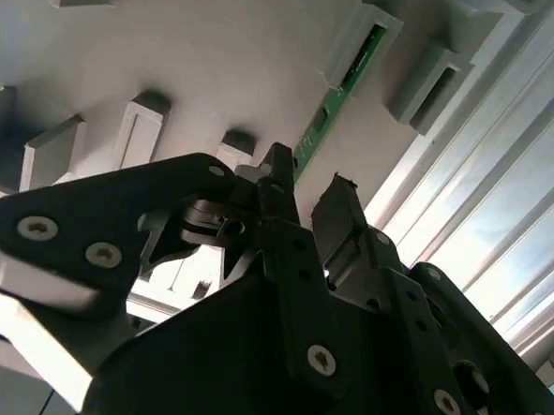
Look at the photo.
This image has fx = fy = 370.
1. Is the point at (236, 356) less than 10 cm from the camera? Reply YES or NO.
YES
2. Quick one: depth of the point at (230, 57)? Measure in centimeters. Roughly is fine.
17 cm
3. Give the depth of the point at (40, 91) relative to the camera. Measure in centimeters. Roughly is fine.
19 cm
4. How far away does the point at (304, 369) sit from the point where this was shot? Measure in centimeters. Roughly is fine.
6 cm
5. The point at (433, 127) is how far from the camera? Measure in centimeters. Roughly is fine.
19 cm
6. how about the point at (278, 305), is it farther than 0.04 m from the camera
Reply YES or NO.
YES
